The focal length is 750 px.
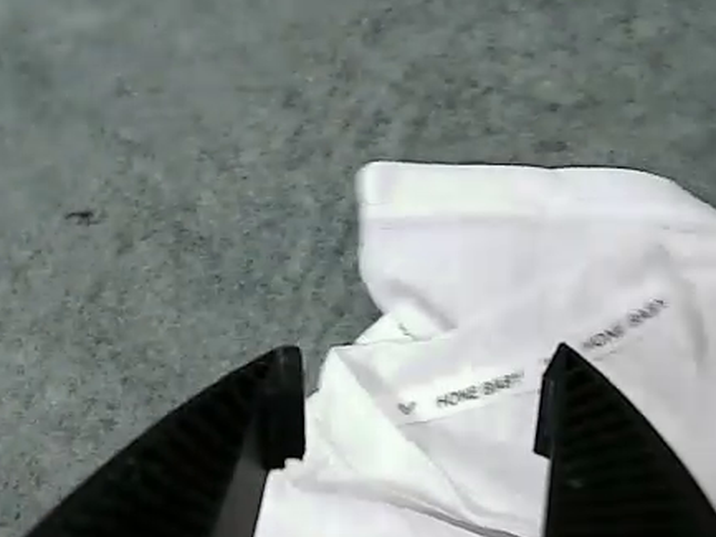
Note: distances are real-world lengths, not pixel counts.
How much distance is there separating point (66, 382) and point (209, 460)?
165 millimetres

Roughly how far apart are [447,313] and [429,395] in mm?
27

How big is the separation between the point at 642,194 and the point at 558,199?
2.6 cm

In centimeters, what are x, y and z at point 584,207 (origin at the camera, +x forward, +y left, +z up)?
(24.4, -7.3, 2.0)

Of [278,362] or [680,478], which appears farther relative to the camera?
[278,362]

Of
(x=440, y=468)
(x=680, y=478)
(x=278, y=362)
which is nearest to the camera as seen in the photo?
(x=680, y=478)

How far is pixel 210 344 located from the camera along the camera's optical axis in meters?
0.246

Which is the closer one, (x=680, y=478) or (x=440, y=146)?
(x=680, y=478)

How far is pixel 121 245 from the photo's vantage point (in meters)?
0.250

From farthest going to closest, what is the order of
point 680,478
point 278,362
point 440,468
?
1. point 440,468
2. point 278,362
3. point 680,478

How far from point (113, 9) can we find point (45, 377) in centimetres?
12.8

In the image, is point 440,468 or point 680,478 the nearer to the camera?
point 680,478

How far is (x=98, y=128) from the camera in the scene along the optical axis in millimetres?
253

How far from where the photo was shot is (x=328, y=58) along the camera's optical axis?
25.1cm

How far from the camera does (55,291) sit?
25.0cm

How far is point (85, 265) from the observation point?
9.84 inches

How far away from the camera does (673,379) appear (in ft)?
0.786

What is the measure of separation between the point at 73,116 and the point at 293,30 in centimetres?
8.1

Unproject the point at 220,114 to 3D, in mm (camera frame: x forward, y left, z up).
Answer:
(251, 46, 52)

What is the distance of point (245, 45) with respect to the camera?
0.829ft

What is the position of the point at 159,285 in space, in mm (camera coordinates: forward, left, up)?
(248, 66, -6)

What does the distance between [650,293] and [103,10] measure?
0.206 meters

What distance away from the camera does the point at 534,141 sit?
248 millimetres
